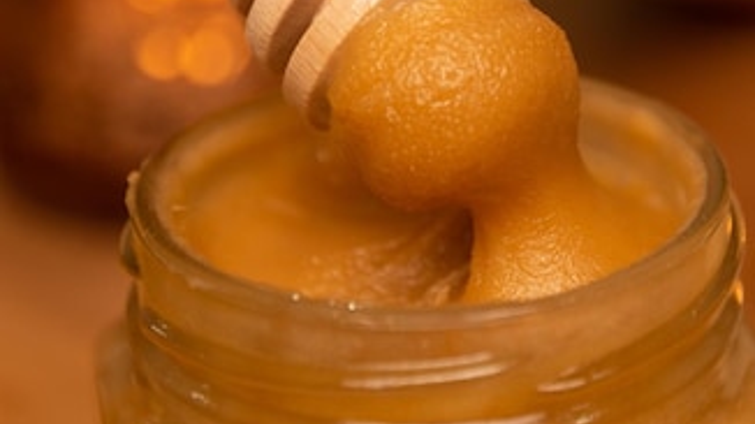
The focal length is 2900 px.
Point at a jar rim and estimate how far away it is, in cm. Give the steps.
Pixel: (459, 311)
Opposite edges: (126, 260), (737, 214)
Apparent span = √((737 - 126)² + (260 - 214)²) = 613 px
True span ≈ 6.3 cm
Depth = focal length · true span / apparent span = 2900 · 6.3 / 613 = 29.8 cm
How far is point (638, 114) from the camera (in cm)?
33.5
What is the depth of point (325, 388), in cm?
29.3
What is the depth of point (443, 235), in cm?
32.2
